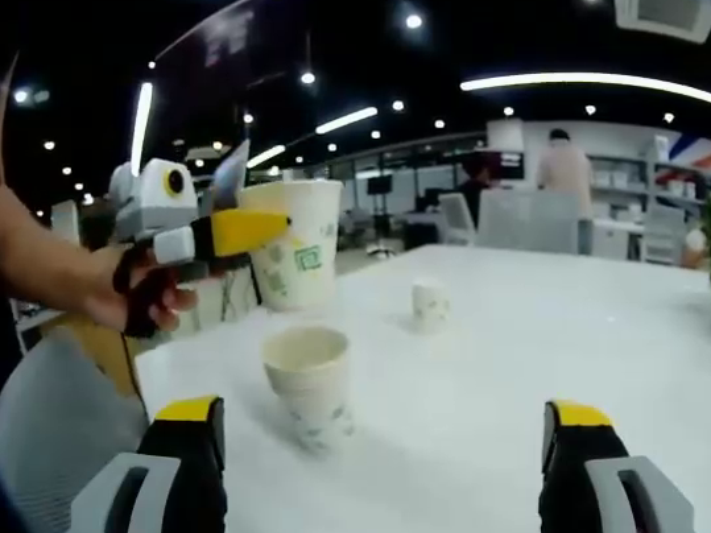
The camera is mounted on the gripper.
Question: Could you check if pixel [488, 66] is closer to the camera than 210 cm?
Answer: No

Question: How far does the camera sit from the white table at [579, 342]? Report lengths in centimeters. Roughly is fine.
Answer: 31 cm

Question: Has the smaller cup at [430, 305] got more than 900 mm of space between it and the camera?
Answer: No

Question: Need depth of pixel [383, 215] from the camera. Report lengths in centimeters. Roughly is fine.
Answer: 564 cm

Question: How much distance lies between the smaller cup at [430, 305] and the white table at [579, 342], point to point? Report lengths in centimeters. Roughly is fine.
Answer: 25 cm

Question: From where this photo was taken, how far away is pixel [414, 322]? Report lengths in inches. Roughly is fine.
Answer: 19 in

